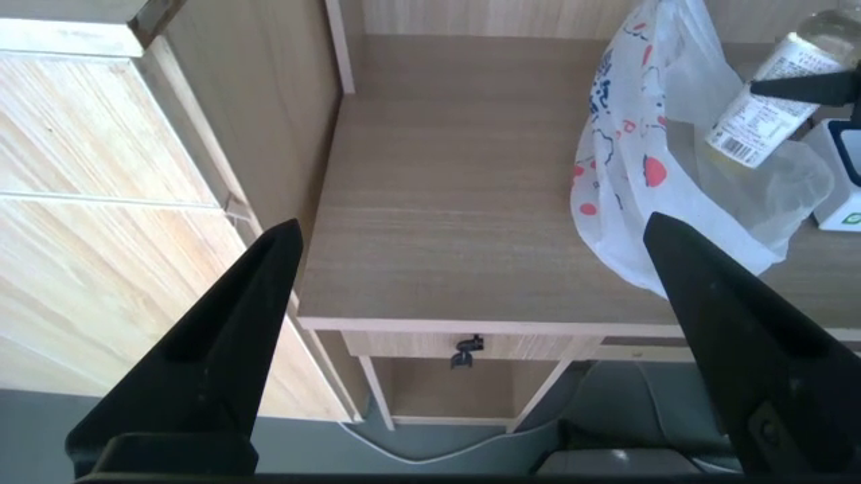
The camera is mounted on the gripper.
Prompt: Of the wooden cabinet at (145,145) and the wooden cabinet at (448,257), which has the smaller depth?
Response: The wooden cabinet at (145,145)

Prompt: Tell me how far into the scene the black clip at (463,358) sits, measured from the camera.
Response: 47 cm

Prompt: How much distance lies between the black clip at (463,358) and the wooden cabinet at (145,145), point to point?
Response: 34 cm

